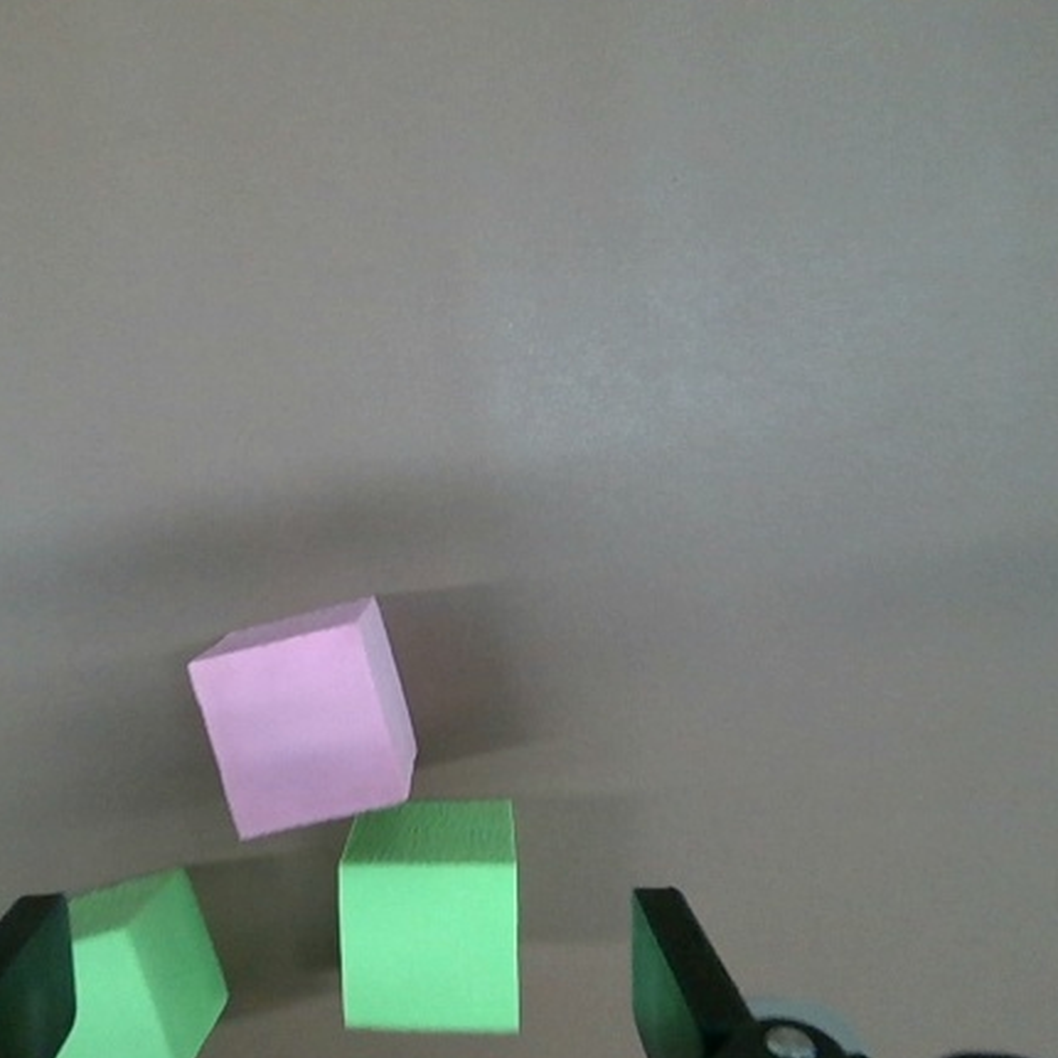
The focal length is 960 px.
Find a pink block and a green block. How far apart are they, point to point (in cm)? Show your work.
Pink block: pixel (298, 695), depth ≈ 31.7 cm
Green block: pixel (429, 886), depth ≈ 32.1 cm
Difference in the image plane ≈ 7.9 cm
Depth difference = 32.1 - 31.7 = 0.4 cm
Total distance = √(difference in the image plane² + depth difference²) = √(7.9² + 0.4²) = 7.9 cm
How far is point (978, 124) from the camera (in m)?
0.334
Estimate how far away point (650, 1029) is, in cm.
13.8
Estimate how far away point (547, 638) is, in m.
0.367
